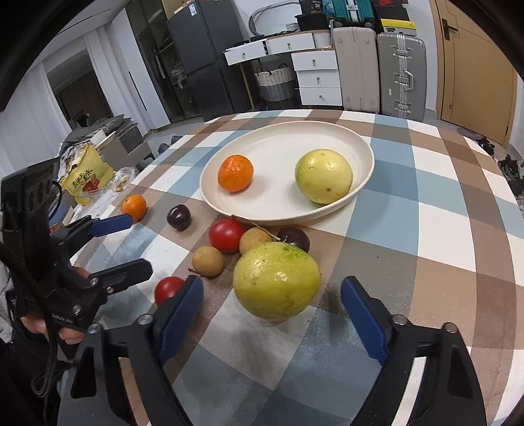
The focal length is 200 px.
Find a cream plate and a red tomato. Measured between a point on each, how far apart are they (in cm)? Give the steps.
Cream plate: pixel (278, 196), depth ~ 22.2 cm
Red tomato: pixel (226, 235), depth ~ 16.9 cm
Gap in the image plane ~ 6.2 cm
Depth gap = 22.2 - 16.9 = 5.3 cm
Straight-line distance = sqrt(gap in the image plane**2 + depth gap**2) = sqrt(6.2**2 + 5.3**2) = 8.2 cm
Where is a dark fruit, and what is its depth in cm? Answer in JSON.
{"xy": [294, 237], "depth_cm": 15.7}
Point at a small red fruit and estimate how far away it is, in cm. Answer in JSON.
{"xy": [168, 288], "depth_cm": 13.6}
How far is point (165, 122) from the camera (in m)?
2.701
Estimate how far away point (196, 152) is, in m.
0.374
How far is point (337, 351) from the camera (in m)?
0.114
